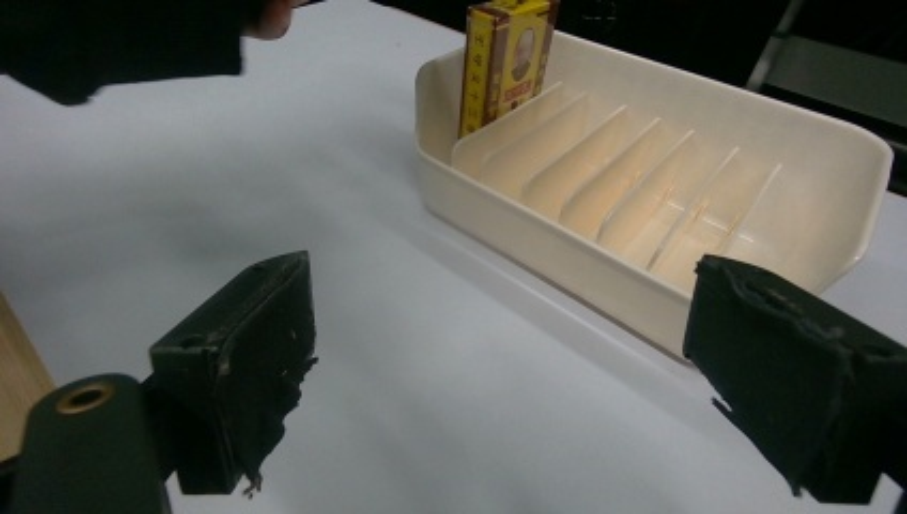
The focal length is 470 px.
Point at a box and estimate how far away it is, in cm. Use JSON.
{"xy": [505, 58], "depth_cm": 27.8}
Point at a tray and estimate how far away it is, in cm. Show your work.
Pixel: (557, 240)
Edges: (416, 133), (849, 269)
Size in the image = √((849 − 416)² + (269 − 133)²) = 454 px
Physical size ≈ 23.1 cm
Distance = focal length × physical size ÷ size in the image = 470 × 23.1 ÷ 454 = 23.9 cm
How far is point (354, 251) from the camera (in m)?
0.294
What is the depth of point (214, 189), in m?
0.332
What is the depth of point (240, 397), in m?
0.066
